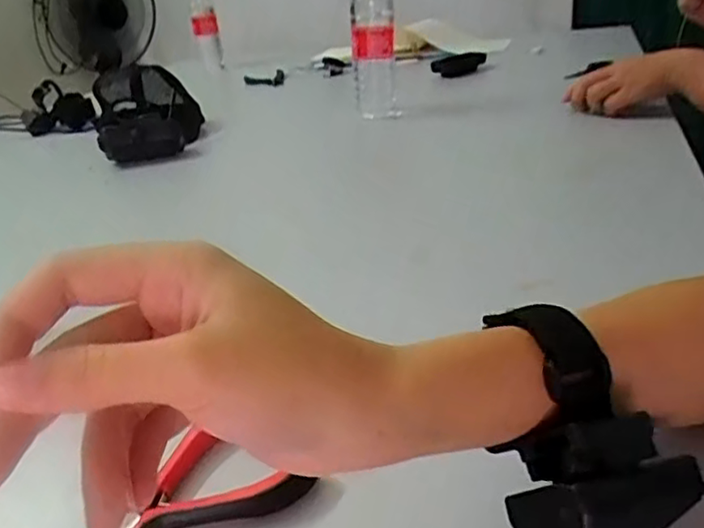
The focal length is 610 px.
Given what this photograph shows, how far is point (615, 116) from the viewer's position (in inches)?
30.71

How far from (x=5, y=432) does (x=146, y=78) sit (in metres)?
0.862

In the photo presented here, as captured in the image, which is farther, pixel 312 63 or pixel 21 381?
pixel 312 63

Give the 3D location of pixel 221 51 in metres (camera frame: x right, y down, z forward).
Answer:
(-0.326, -0.532, 1.515)

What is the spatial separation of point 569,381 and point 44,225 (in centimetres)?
76.5

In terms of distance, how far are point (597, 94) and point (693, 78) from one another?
121 millimetres

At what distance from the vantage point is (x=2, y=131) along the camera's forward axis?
1070mm

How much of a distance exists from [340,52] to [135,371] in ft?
4.117

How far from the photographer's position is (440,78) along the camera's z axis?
111.7 centimetres

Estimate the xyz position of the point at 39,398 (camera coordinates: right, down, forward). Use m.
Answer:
(-0.086, 0.037, 0.167)

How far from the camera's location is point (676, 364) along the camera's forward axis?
0.234 meters

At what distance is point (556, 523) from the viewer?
7.53 inches

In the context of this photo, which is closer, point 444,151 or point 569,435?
point 569,435

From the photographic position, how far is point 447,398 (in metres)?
0.194

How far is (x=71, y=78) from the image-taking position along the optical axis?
94.97 inches

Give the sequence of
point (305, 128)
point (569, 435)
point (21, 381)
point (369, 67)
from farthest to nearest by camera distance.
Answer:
point (305, 128) → point (369, 67) → point (569, 435) → point (21, 381)

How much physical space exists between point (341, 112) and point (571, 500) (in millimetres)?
855

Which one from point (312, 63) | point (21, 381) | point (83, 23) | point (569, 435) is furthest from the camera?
point (83, 23)

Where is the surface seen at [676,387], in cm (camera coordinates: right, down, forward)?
(12.8, 4.9, 23.9)

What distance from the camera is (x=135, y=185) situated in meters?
0.843

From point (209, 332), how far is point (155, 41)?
8.449 feet

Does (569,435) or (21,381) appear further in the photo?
(569,435)

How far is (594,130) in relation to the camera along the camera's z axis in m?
0.798
